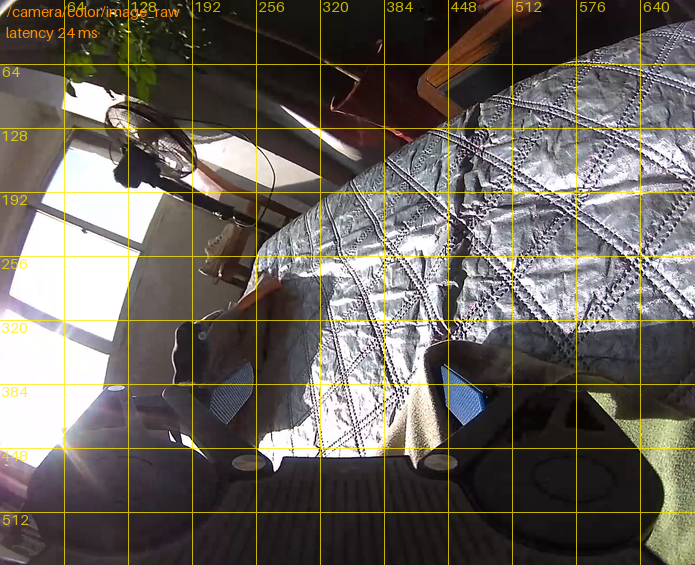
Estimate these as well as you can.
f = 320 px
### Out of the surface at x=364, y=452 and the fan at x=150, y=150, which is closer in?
The surface at x=364, y=452

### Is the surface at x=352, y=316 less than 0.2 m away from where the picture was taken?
No

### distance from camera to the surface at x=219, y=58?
About 0.772 m

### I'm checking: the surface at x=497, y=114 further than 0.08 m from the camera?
Yes

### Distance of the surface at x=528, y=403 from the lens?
About 0.076 m

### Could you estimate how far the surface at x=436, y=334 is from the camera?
About 0.187 m

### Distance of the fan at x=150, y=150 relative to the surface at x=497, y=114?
About 1.125 m

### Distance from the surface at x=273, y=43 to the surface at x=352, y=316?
About 0.922 m

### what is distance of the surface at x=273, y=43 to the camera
About 0.742 m

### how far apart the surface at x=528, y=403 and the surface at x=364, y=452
About 0.157 m

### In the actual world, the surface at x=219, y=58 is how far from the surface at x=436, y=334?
About 1.070 m

